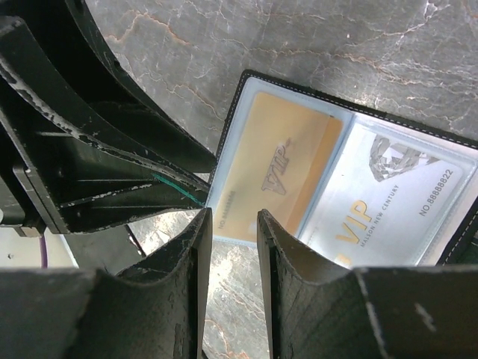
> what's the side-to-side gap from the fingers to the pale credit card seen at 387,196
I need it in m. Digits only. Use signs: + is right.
0.080
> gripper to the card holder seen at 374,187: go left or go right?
right
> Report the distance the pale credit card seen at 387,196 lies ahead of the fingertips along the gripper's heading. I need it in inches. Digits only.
0.3
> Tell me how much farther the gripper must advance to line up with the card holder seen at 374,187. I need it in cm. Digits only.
1.4
